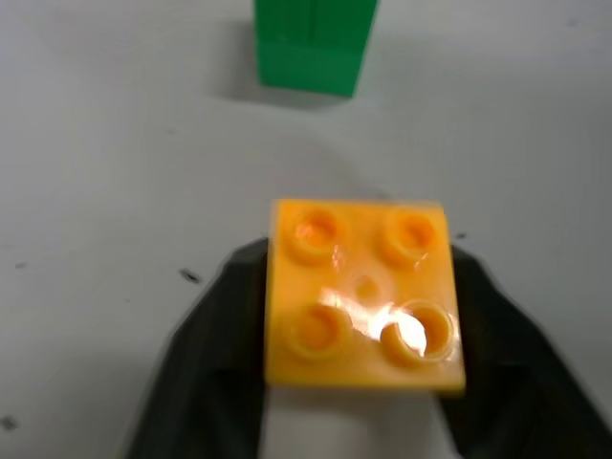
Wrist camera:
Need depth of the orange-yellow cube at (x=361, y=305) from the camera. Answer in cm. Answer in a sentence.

The orange-yellow cube at (x=361, y=305) has a depth from the camera of 7.2 centimeters.

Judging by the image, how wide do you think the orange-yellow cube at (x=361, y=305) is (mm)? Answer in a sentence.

A gripper closing on the orange-yellow cube at (x=361, y=305) needs an opening of about 37 millimeters.

